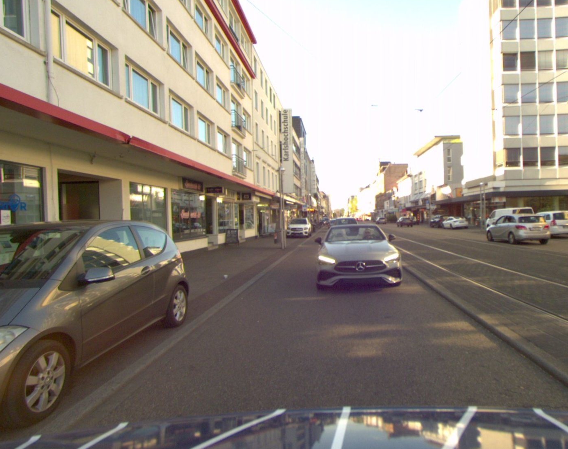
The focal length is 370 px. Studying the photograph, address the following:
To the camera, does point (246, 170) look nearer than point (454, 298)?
No

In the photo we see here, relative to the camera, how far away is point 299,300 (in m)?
7.77

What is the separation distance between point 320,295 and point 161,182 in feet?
29.7

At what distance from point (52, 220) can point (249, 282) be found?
466cm

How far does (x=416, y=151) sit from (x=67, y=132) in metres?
73.5

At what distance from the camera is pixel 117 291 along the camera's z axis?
432 cm

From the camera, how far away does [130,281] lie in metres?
4.69

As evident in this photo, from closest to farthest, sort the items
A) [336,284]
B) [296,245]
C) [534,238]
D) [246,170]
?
[336,284] → [534,238] → [296,245] → [246,170]

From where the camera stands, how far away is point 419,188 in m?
71.5

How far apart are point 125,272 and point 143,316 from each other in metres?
0.56

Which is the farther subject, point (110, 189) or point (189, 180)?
point (189, 180)

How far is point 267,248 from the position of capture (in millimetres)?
21352

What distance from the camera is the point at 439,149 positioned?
182 feet

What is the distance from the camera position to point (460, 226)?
1477 inches

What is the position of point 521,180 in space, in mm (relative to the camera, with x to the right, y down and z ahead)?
(23840, -4391, 33566)

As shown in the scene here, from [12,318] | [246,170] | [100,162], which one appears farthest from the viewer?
[246,170]

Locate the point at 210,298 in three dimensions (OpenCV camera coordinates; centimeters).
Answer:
(-147, 159, 840)

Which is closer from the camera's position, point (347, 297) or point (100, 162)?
point (347, 297)

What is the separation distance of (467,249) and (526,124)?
27.1m

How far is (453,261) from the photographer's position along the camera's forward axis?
11.7 meters

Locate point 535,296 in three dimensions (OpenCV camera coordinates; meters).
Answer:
(4.72, 1.36, 6.27)

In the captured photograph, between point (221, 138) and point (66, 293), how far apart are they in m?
20.1

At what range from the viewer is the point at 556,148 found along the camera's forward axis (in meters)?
32.8
